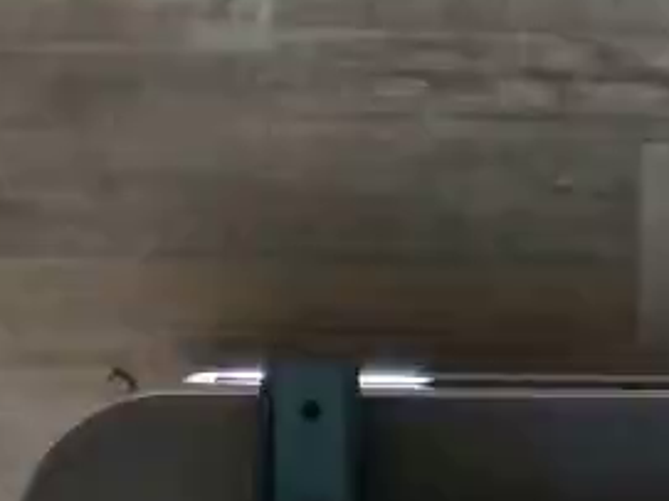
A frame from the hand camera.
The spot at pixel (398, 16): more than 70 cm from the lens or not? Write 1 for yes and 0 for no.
1
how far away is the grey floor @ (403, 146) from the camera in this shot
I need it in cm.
Somewhere near 100.0 cm.
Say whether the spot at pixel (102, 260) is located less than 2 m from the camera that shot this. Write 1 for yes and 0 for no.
1
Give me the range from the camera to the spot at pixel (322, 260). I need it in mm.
1011 mm or so.
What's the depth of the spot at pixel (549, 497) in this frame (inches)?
26.2 in from the camera.
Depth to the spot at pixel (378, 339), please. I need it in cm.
I'd estimate 100.9 cm.
